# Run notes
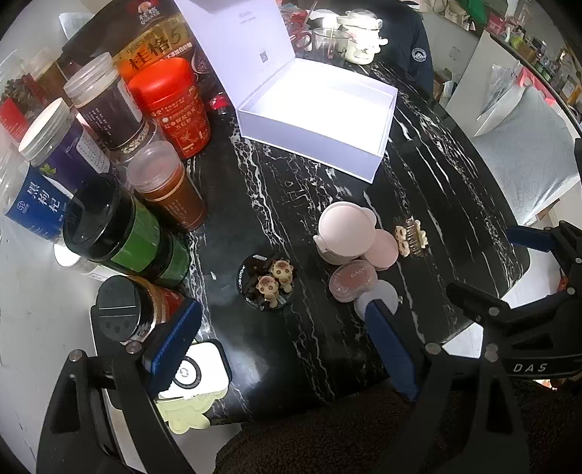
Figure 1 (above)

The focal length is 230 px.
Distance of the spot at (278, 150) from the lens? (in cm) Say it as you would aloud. Thirty-five centimetres
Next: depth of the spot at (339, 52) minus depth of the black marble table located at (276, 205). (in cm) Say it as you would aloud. Six centimetres
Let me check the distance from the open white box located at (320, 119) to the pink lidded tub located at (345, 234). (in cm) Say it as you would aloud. Twenty-six centimetres
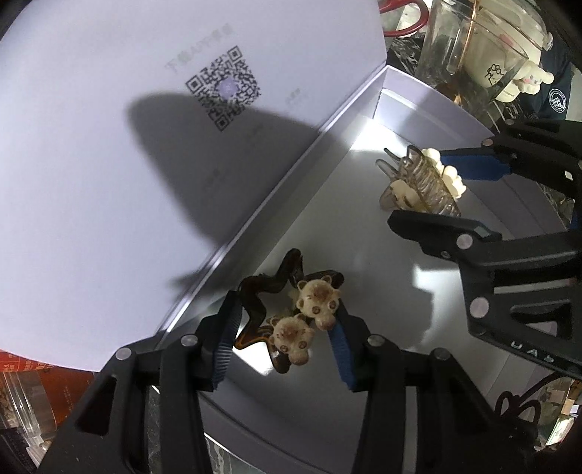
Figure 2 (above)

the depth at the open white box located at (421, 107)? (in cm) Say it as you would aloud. Twelve centimetres
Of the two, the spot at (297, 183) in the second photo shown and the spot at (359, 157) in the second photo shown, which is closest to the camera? The spot at (297, 183) in the second photo shown
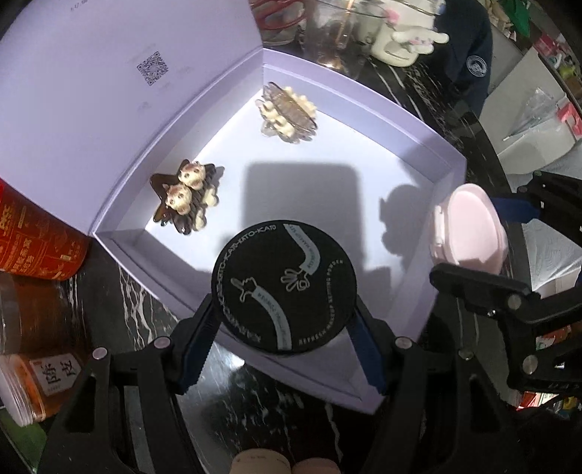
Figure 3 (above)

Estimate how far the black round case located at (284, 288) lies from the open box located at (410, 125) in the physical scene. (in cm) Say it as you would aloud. Eighteen centimetres
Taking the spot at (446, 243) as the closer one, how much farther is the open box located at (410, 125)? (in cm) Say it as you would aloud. Eight centimetres
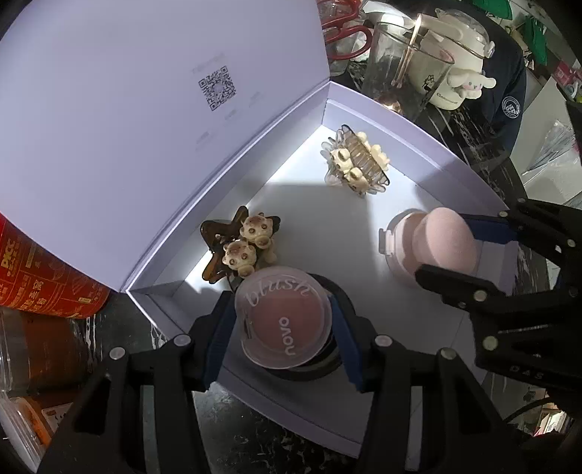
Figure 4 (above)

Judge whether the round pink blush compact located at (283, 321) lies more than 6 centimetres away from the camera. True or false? True
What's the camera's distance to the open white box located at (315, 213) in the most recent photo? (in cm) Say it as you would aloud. Eighteen centimetres
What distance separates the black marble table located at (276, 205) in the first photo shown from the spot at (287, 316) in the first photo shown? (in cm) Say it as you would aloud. Fifteen centimetres
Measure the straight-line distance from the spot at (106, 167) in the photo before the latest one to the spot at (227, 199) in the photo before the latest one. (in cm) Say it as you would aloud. Ten centimetres
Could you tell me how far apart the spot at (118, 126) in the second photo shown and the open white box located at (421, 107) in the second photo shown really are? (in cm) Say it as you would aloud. Sixteen centimetres
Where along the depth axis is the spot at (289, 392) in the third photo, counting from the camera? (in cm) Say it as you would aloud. Sixteen centimetres
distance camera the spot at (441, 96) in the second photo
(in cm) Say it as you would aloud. Ten centimetres
